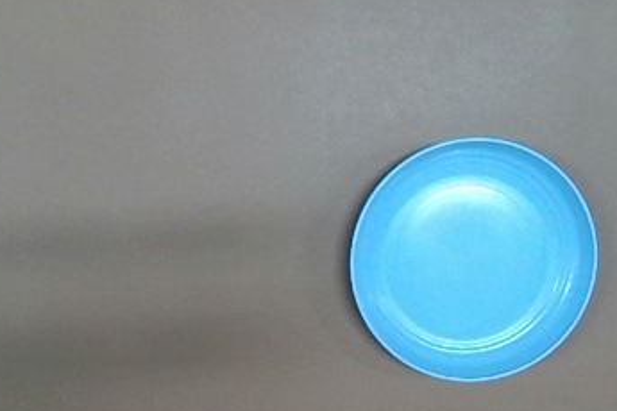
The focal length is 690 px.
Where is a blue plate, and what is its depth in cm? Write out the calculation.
Location: (473, 258)
Edge pixels: (349, 260), (598, 260)
Size in the image = 598 - 349 = 249 px
Real size ≈ 19.7 cm
Depth = focal length × real size / size in the image = 690 × 19.7 / 249 = 54.6 cm
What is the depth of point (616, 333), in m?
0.578
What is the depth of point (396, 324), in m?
0.567
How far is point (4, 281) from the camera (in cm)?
57.5
